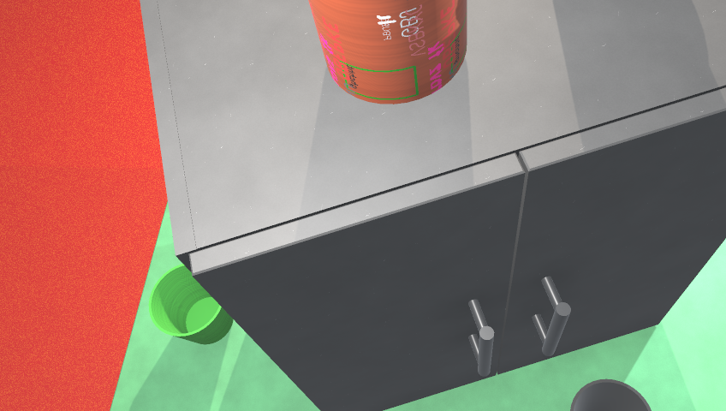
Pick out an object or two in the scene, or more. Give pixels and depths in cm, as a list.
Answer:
- cup (187, 308): 83.2 cm

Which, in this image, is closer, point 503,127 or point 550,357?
point 503,127

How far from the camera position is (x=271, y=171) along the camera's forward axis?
0.385m

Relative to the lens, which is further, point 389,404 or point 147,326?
point 147,326

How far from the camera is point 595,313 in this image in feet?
2.102

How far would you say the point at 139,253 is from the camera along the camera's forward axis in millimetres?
1619

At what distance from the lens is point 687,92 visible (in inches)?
14.61

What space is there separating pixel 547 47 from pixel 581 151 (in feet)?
0.251

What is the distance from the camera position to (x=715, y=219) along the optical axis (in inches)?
19.93

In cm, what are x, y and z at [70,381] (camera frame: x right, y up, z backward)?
(-65.7, -39.5, -148.4)

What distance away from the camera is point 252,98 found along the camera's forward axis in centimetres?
41.3

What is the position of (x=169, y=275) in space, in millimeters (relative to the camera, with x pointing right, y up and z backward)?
(-231, -83, -786)

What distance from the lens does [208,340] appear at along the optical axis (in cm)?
79.4

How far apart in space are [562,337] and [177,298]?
1.488 feet

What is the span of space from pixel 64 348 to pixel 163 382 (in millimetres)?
858

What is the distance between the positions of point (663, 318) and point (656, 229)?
0.284 m

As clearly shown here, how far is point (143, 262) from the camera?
1.604 meters

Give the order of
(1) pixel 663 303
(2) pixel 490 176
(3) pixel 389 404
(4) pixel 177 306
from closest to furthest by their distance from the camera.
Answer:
(2) pixel 490 176
(1) pixel 663 303
(3) pixel 389 404
(4) pixel 177 306
